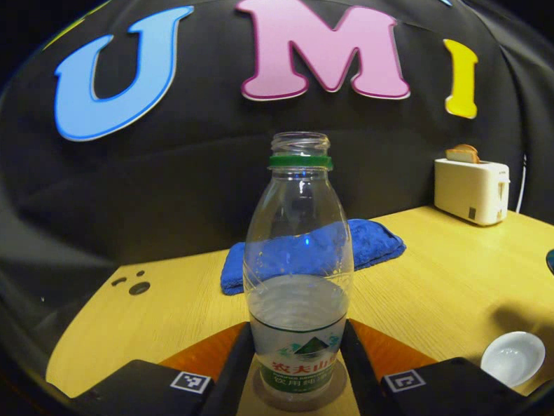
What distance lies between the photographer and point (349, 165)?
454mm

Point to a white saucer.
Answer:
(513, 358)

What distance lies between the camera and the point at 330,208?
0.326ft

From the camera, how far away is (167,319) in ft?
0.907

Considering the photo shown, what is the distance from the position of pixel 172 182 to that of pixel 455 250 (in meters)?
0.565

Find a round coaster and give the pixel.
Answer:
(299,404)

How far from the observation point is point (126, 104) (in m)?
0.307

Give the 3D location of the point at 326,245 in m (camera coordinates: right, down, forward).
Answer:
(0.022, 0.018, 0.095)

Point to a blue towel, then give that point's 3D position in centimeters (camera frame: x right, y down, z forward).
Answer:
(371, 242), at (17.0, 6.9, 37.4)

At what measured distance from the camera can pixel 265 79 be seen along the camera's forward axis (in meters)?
0.342

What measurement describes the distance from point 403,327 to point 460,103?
0.657 m

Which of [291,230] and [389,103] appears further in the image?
[389,103]

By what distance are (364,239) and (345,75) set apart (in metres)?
0.371

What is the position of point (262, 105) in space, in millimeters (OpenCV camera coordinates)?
(-29, -210, 367)

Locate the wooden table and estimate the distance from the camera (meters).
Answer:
(452, 287), 0.230 meters

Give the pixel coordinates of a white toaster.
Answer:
(471, 189)

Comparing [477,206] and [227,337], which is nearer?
[227,337]

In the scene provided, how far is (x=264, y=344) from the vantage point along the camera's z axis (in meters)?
0.102

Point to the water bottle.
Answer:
[298, 267]

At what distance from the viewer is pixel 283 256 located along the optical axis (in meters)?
0.095

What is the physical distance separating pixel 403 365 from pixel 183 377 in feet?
0.318

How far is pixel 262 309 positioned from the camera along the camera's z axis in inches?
3.87

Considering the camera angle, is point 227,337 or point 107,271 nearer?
point 227,337
